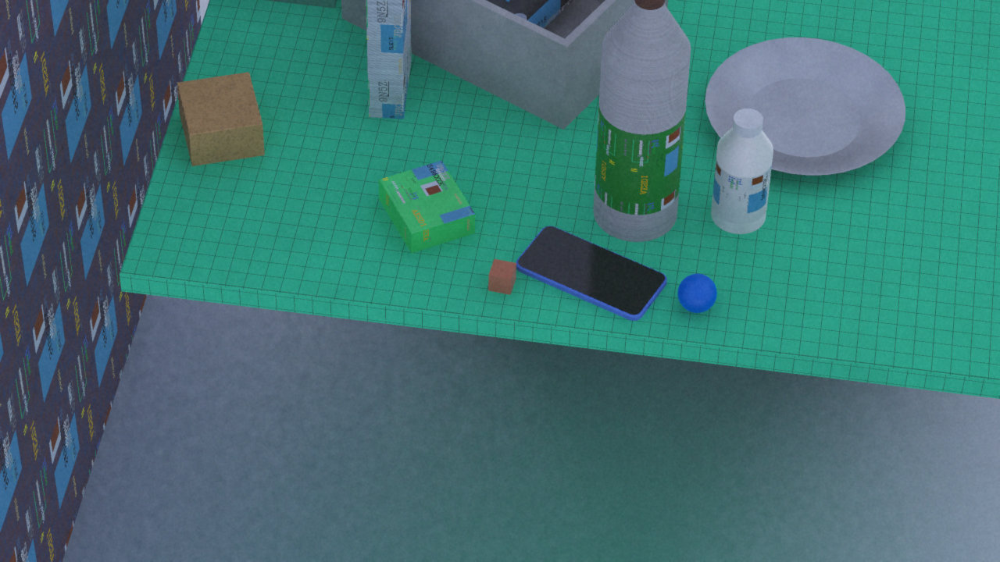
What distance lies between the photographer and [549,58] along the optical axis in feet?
10.366

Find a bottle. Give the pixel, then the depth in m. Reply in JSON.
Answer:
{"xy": [742, 175], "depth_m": 3.053}

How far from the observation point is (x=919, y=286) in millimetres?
3069

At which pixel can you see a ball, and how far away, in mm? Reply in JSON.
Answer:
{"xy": [697, 293], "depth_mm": 3010}

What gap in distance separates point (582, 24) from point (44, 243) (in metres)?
0.758

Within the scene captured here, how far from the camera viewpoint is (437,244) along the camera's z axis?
3.096m

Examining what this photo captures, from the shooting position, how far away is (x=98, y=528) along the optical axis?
151.72 inches

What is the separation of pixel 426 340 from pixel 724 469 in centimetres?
45.3

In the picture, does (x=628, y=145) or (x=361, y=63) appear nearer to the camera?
(x=628, y=145)

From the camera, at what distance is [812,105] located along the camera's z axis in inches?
127.70

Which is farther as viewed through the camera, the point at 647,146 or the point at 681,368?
the point at 681,368

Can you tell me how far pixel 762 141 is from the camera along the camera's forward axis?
304.5 centimetres

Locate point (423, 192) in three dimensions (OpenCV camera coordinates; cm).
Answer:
(-7.9, -9.2, 310.8)

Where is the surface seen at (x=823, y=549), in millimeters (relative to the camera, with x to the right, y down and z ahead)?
(415, 345, 3849)

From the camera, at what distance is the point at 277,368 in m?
4.045

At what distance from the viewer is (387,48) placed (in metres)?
3.150

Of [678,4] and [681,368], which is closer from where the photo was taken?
[678,4]

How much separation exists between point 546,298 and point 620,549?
0.866m

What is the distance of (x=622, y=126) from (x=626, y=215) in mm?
123
